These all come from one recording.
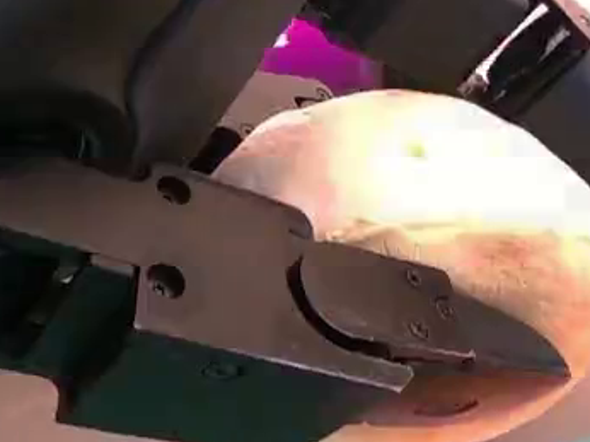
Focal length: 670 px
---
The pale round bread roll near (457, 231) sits four inches from the camera.
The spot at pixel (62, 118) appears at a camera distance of three inches.
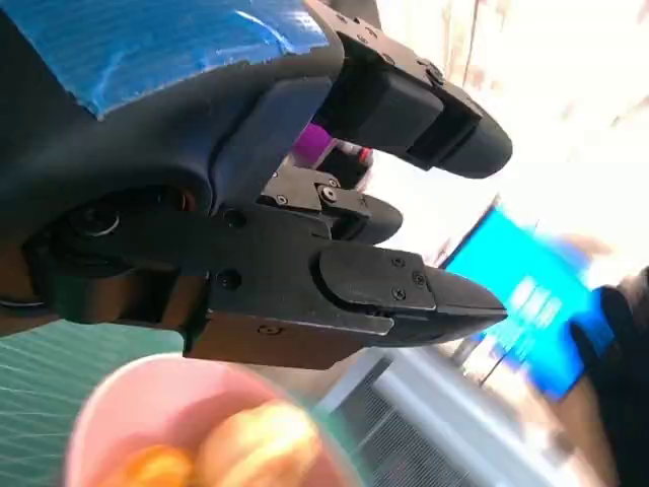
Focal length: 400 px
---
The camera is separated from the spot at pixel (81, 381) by thirteen inches.
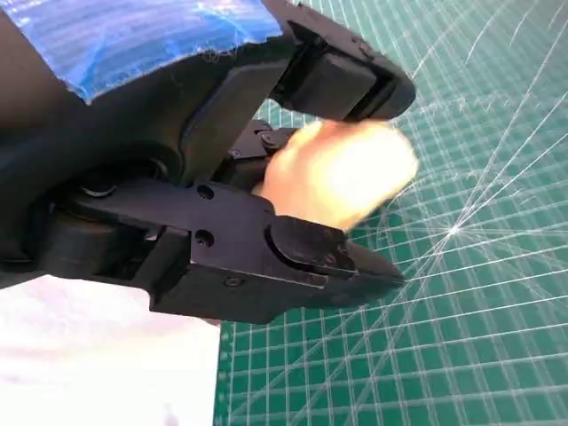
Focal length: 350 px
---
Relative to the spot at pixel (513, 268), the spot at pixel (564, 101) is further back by one inch.
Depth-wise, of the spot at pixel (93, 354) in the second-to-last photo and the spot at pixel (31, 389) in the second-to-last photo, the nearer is the spot at pixel (31, 389) in the second-to-last photo.
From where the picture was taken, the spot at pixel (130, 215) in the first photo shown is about three inches away.
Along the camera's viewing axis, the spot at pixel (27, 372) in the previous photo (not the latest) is twelve inches out.
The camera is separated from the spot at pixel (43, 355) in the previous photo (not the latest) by thirteen inches.
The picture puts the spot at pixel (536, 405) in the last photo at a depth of four inches.
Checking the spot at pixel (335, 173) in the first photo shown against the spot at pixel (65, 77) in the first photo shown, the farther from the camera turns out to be the spot at pixel (335, 173) in the first photo shown.
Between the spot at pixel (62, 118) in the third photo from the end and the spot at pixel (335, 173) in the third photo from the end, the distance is two inches.
